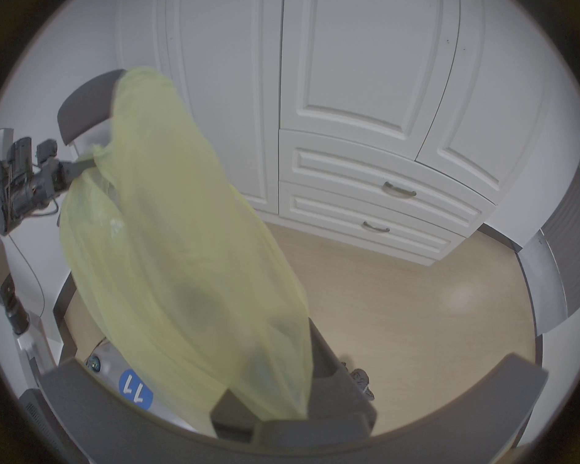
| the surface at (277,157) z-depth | 49.2 centimeters |
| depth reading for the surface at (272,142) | 45.6 centimeters |
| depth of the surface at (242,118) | 41.3 centimeters |
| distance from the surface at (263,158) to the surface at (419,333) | 89.5 centimeters |
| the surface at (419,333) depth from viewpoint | 45.5 centimeters |
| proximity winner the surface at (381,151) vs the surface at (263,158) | the surface at (381,151) |
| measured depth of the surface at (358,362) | 41.1 centimeters |
